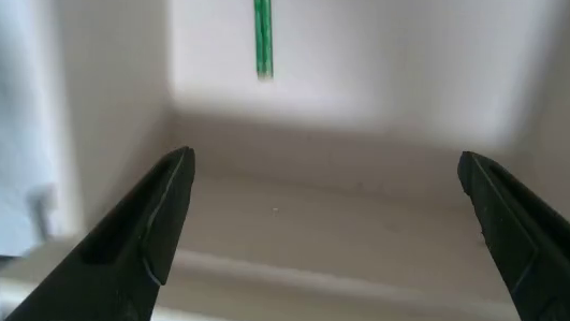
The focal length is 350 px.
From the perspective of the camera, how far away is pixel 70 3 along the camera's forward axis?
204 mm

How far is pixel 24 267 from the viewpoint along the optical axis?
9.25 inches

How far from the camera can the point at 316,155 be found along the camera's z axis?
35.0 centimetres

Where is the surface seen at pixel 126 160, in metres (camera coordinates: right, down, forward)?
(-0.124, 0.000, 0.281)

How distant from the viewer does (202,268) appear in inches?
9.29

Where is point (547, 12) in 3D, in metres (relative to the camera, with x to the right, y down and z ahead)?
(0.213, -0.120, 0.274)

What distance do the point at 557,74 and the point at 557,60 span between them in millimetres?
12

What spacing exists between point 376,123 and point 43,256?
0.921 ft

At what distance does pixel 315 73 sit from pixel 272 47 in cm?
4.5

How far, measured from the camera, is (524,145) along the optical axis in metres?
0.293

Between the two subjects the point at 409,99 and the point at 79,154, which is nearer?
the point at 79,154

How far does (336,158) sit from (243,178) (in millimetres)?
99

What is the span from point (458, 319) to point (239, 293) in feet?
0.458

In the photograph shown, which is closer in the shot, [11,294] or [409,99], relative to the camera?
[11,294]

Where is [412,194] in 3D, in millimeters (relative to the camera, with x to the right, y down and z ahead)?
(128, 34, 345)

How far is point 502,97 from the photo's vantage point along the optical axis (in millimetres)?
305

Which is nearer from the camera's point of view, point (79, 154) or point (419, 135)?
point (79, 154)

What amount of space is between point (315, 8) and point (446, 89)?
5.41 inches

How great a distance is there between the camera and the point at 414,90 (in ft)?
1.032

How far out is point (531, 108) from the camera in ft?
0.942

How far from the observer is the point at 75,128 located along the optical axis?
0.221 metres
